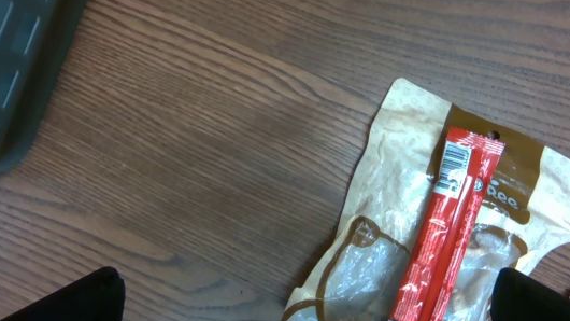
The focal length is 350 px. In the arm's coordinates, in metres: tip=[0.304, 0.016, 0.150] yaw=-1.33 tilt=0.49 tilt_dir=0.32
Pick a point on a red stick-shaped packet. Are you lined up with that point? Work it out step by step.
Red stick-shaped packet: pixel (472, 152)
Where the gripper would land: (311, 219)
Gap right in the image ≈ 0.099 m
Gap up in the image ≈ 0.047 m
Image right, in the arm's axes = (cos(yaw), sin(yaw)) = (cos(-1.33), sin(-1.33)) = (0.238, -0.971)
Image up, in the arm's axes = (-sin(yaw), cos(yaw)) = (0.971, 0.238)
Move = gap right × image right + gap up × image up = 0.099 × (0.238, -0.971) + 0.047 × (0.971, 0.238) = (0.069, -0.085) m
New position = tip + move = (0.304, 0.016) + (0.069, -0.085) = (0.373, -0.069) m
Distance to move = √(0.069² + (-0.085)²) = 0.109 m
Lined up (within 0.02 m)? 0.109 ≥ 0.02, so no
